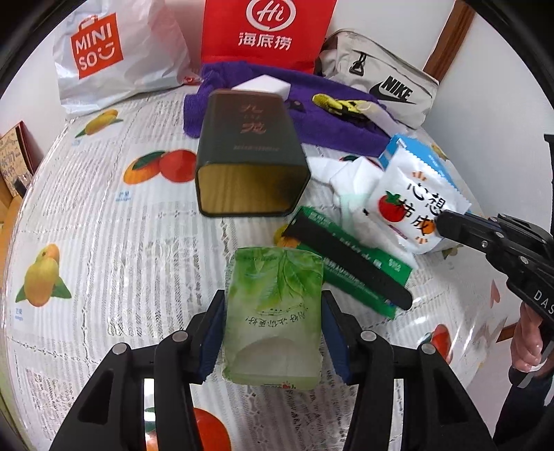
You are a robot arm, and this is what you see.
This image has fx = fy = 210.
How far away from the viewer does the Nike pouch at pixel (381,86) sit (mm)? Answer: 336
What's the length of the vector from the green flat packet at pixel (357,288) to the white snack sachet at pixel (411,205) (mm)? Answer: 79
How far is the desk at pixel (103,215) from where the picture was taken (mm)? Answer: 150
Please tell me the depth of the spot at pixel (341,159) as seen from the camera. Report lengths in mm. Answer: 251
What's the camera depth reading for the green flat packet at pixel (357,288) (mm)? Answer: 161
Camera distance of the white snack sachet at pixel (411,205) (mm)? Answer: 125
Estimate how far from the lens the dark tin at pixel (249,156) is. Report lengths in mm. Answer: 129
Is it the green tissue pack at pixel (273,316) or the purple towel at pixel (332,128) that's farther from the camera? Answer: purple towel
